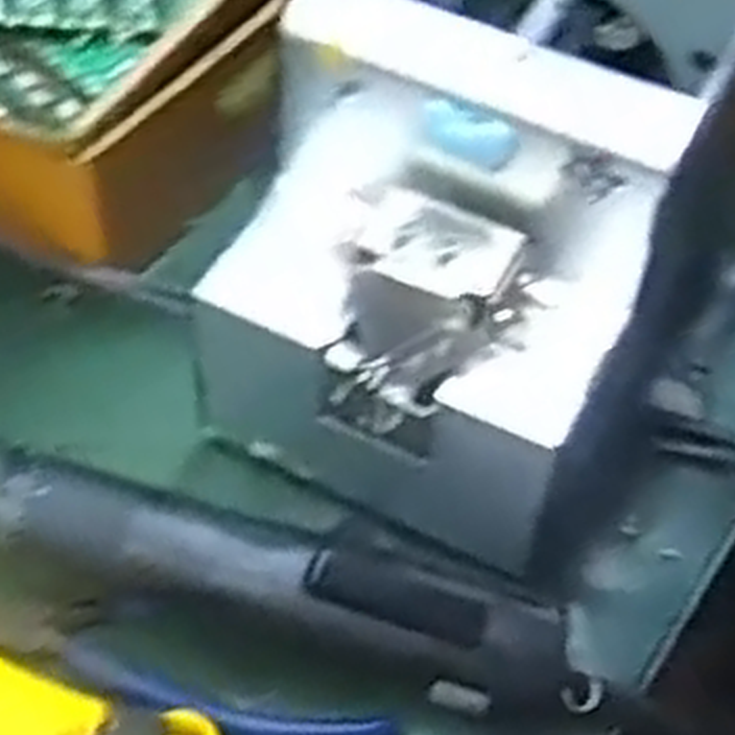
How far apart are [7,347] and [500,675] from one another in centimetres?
23.1

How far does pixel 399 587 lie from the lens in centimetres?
42.1

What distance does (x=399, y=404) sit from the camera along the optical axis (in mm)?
428

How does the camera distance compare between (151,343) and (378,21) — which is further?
(151,343)

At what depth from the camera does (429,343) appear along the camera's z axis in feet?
1.376

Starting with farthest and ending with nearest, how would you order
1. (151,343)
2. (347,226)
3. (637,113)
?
(151,343), (347,226), (637,113)

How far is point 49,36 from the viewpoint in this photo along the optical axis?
55.0 cm

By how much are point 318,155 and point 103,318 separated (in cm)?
13.1

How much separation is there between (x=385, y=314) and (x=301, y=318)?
2.8cm

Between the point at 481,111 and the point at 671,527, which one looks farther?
the point at 671,527

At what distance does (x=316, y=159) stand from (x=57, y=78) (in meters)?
0.146

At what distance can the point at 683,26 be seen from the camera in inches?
18.14

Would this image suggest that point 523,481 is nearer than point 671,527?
Yes

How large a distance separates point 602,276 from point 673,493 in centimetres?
9.8

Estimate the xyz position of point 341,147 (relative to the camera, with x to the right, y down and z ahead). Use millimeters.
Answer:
(-8, -69, 457)

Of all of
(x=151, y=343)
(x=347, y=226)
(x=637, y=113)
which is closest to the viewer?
(x=637, y=113)

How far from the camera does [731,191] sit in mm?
564

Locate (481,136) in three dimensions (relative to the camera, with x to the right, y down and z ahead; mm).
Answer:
(32, -65, 409)

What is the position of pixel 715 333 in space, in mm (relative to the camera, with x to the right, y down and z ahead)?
(129, -13, 543)

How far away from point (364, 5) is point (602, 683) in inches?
8.37

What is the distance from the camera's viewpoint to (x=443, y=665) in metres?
0.419

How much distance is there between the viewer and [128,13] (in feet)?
1.821

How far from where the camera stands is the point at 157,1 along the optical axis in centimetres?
55.5
